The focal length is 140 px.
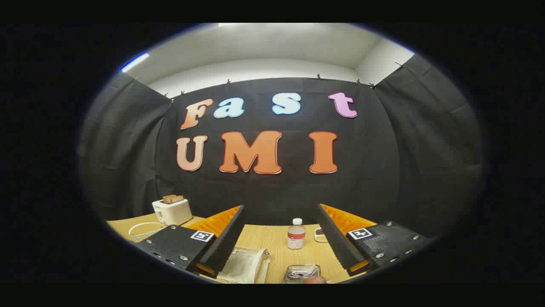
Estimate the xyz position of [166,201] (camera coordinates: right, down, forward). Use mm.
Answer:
(-548, 241, 500)

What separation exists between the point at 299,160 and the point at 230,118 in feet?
1.837

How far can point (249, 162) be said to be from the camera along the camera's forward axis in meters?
0.807

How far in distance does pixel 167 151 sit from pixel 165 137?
140 mm

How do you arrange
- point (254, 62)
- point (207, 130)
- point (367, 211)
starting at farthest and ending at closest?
point (254, 62)
point (207, 130)
point (367, 211)

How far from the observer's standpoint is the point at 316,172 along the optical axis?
0.768m

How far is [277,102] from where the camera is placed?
34.06 inches

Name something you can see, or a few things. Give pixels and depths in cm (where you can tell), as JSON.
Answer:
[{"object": "white cap", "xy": [297, 221], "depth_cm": 39.7}, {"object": "pale wire dish rack", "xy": [247, 264]}, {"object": "pale wooden worktop", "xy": [273, 241], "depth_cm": 51.2}, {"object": "clear basket-like container", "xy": [302, 272]}]

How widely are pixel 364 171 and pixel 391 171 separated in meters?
0.248

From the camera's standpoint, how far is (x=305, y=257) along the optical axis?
36.9 centimetres

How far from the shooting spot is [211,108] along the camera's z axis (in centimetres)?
90.8

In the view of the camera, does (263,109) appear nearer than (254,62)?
Yes

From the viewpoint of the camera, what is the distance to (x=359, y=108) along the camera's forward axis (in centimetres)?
82.2

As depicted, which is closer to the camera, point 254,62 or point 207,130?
point 207,130

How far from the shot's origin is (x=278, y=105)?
2.823ft

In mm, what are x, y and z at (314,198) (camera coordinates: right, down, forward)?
(218, 259, 743)

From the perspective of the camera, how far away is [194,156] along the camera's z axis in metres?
0.854

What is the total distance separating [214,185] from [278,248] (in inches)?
22.69
